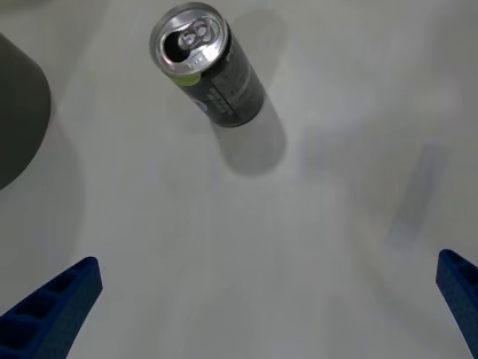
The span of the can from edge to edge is 48 mm.
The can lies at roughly 281 mm from the camera.
